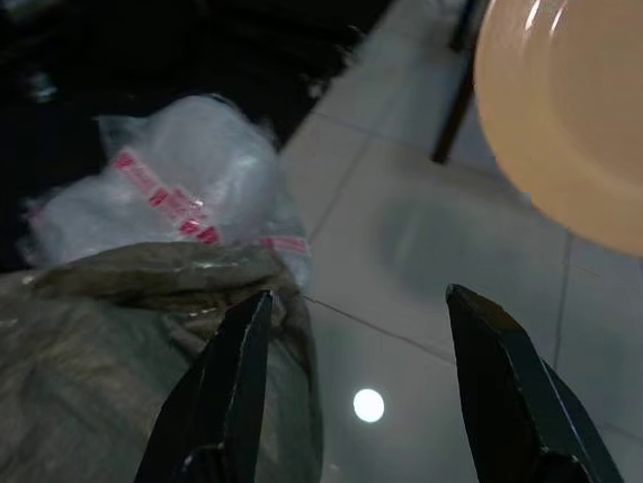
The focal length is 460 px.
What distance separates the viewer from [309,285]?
0.873 meters

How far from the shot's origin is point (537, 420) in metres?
0.070

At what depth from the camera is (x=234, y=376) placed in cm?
7.9

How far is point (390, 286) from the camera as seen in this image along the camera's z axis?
886mm

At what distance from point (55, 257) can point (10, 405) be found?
33.8 cm

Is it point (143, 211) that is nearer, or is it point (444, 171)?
point (143, 211)

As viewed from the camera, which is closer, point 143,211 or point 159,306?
point 159,306

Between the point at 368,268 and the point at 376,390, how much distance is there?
235mm

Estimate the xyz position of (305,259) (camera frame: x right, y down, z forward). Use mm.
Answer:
(-30, 34, 879)

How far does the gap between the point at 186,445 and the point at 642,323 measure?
1.098 meters

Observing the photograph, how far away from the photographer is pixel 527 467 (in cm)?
7.0

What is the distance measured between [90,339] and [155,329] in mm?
71

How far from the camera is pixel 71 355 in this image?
1.379ft

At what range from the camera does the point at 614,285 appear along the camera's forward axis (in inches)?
37.65

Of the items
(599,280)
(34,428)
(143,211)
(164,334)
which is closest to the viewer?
(34,428)

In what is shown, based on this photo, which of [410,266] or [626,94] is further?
[410,266]

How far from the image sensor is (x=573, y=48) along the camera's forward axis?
240 mm

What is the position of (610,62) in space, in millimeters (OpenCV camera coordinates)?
(146, -91, 232)

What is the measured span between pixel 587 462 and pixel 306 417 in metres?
0.526

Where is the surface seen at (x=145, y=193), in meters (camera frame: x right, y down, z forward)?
(-0.286, -0.079, 0.744)

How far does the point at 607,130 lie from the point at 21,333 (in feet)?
1.561

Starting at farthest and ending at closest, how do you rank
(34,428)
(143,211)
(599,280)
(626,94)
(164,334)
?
(599,280), (143,211), (164,334), (34,428), (626,94)

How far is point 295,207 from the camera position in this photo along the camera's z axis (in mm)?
964
